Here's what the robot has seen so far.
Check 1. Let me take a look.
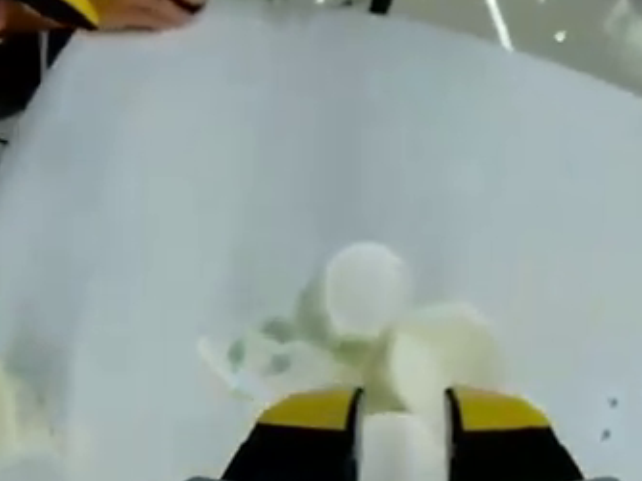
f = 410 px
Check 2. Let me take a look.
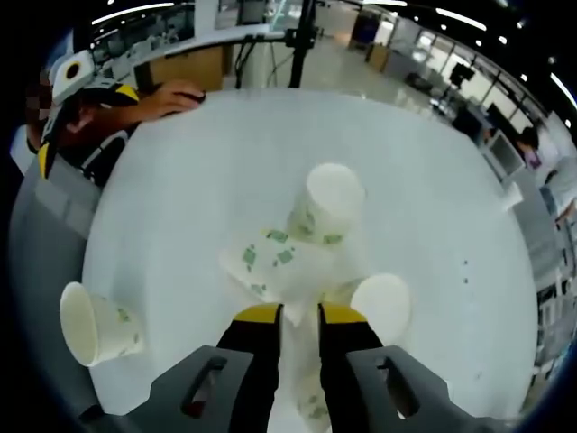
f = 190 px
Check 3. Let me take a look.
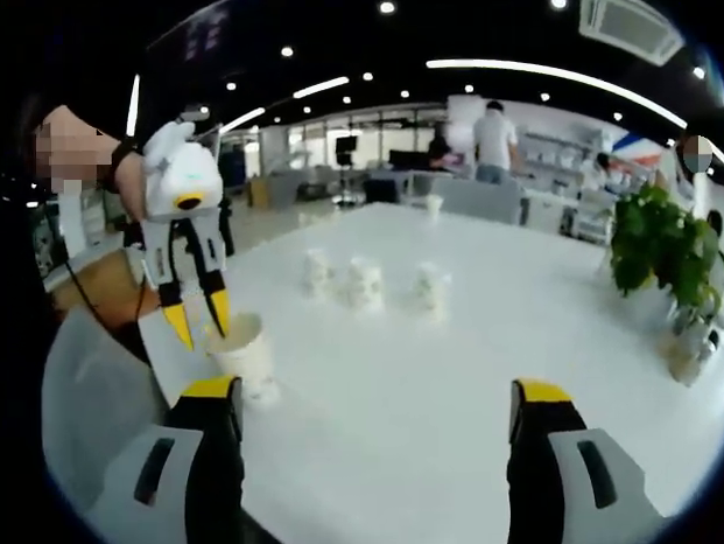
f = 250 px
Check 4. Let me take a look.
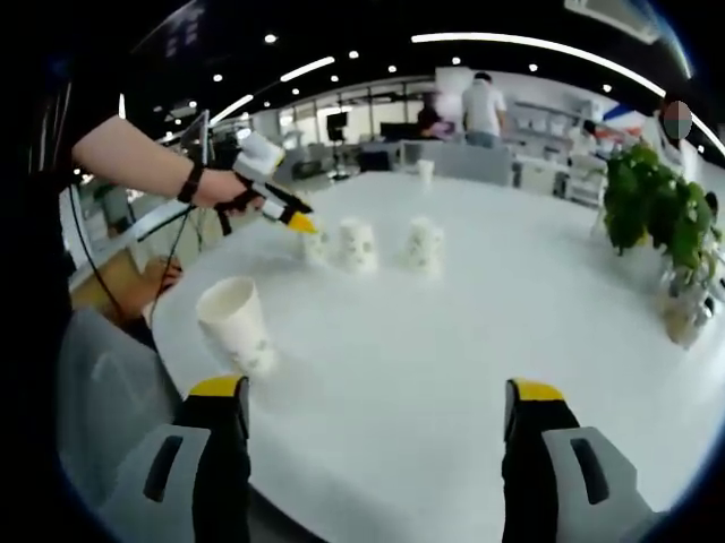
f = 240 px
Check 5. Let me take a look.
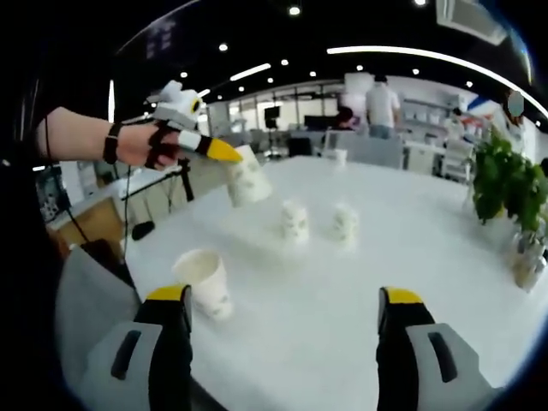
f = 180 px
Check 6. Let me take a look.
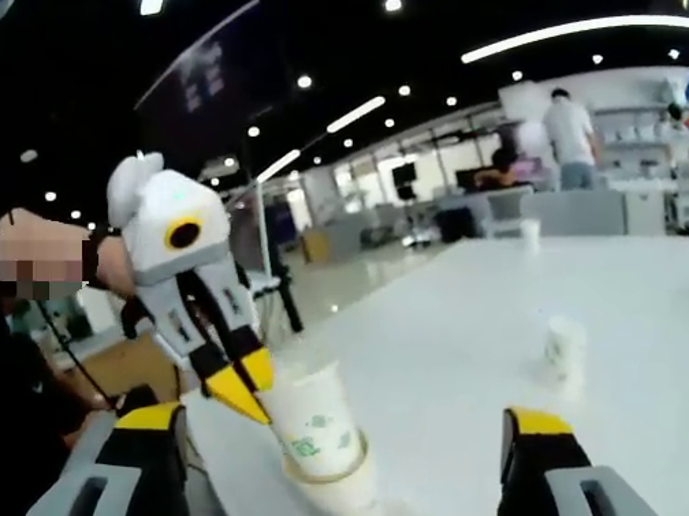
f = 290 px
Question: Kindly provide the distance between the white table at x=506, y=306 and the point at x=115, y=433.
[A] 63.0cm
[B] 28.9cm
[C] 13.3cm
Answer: A

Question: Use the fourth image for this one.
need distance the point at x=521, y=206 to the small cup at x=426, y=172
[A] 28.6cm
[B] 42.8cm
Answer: B

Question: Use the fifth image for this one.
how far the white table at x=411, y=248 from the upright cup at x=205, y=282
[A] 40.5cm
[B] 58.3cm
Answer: A

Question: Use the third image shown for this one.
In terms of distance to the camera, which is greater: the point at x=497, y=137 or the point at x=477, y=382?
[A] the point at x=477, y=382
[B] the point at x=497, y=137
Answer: B

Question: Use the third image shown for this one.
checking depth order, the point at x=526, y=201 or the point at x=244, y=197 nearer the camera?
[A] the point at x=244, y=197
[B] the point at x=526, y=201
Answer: B

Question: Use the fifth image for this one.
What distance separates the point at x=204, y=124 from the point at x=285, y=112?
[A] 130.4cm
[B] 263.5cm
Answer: B

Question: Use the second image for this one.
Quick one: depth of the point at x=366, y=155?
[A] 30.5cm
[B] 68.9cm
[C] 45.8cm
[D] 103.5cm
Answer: A

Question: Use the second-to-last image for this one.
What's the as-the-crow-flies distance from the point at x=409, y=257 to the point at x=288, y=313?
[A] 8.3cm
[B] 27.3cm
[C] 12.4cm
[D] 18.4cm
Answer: B

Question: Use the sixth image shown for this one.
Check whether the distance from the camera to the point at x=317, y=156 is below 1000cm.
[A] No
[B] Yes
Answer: B

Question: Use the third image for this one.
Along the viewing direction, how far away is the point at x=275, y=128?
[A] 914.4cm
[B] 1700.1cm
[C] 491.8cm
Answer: C

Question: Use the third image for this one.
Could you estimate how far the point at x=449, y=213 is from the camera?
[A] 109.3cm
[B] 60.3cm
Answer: A

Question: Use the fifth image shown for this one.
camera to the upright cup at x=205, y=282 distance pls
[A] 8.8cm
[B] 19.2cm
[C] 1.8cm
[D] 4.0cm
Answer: B

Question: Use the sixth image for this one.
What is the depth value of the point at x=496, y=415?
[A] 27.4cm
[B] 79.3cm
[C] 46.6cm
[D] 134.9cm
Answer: A

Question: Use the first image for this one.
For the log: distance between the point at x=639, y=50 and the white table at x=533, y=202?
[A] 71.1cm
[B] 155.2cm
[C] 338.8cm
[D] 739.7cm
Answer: C

